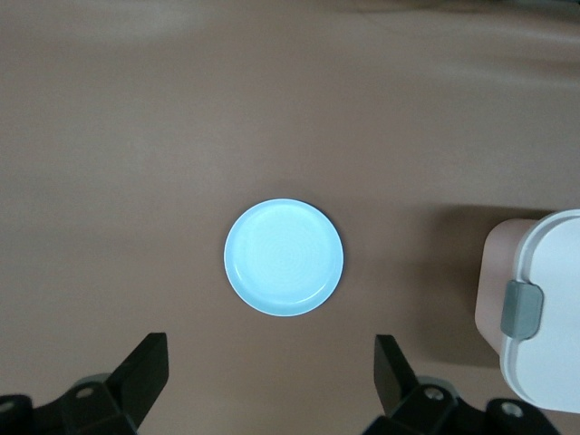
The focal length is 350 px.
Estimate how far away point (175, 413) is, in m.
0.609
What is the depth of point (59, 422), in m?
0.098
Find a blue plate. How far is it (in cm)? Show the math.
Position in the image: (283, 256)
Edge pixels: (225, 257), (343, 257)
Apparent size = 343 - 225 = 118 px
True size ≈ 18.5 cm
Depth = focal length × true size / apparent size = 350 × 18.5 / 118 = 54.9 cm
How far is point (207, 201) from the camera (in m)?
0.564
